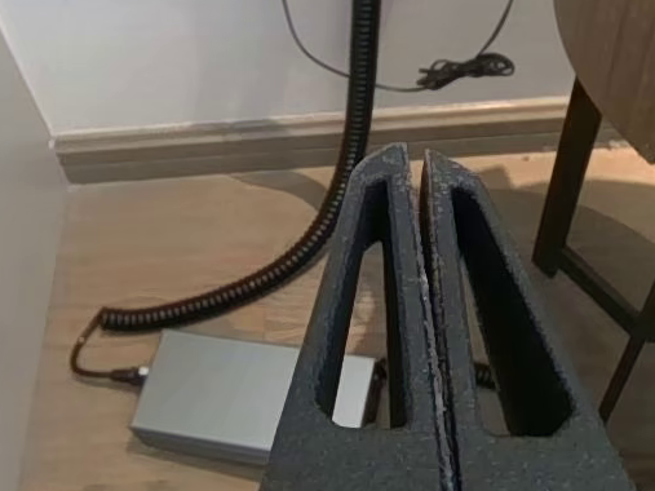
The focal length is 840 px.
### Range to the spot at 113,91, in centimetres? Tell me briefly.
The camera is 83.2 centimeters from the spot at 113,91.

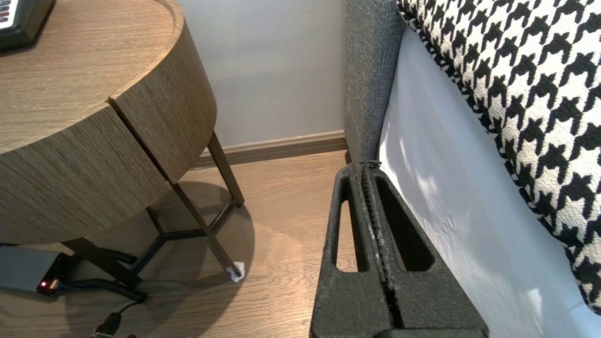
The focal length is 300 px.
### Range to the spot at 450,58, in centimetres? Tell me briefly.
The camera is 28.3 centimeters from the spot at 450,58.

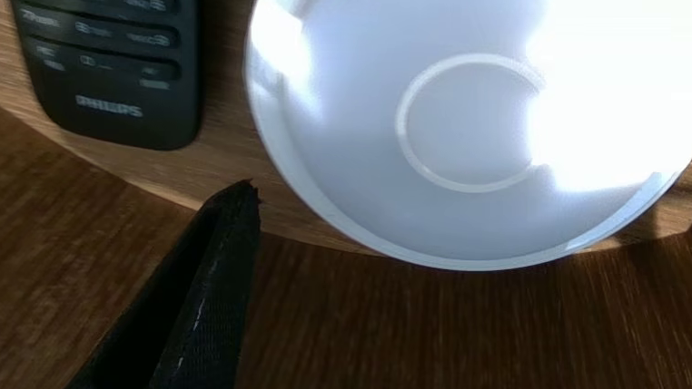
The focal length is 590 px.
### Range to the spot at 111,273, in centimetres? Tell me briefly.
The camera is 17.2 centimeters from the spot at 111,273.

